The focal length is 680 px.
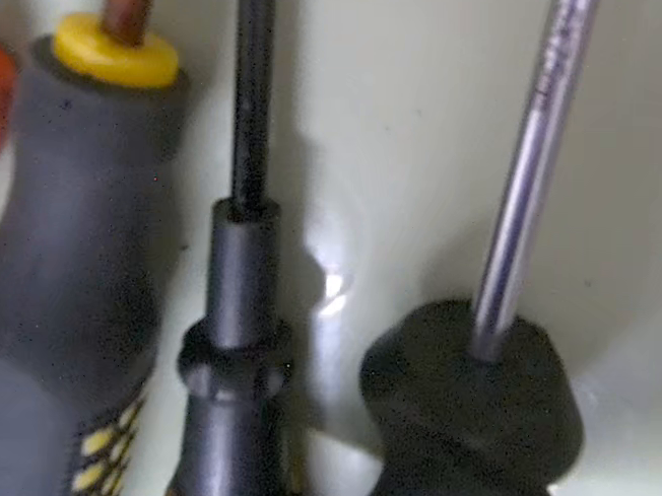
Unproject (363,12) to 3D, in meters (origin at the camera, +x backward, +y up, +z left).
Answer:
(-0.081, 0.027, -0.004)

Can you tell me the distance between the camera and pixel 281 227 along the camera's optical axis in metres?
0.097

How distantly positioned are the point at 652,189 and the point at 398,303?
0.124 feet

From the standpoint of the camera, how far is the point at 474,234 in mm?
91

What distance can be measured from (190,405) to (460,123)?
0.051 m

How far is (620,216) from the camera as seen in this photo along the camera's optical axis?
0.085 meters

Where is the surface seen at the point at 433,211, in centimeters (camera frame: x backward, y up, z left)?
(-9.1, 0.5, -1.4)

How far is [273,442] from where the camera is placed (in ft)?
0.332

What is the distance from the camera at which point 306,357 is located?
10.7 centimetres

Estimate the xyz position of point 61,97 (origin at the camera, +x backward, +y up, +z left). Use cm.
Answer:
(-7.9, 1.6, 2.9)

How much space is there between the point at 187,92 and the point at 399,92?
2.5 cm

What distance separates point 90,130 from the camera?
80 millimetres

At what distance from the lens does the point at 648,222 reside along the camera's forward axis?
0.276 ft

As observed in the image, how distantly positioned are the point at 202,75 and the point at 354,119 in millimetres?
20

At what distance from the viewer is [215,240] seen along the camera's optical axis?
0.093 m

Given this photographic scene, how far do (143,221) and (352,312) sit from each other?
0.102 ft

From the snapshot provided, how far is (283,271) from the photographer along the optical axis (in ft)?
0.331
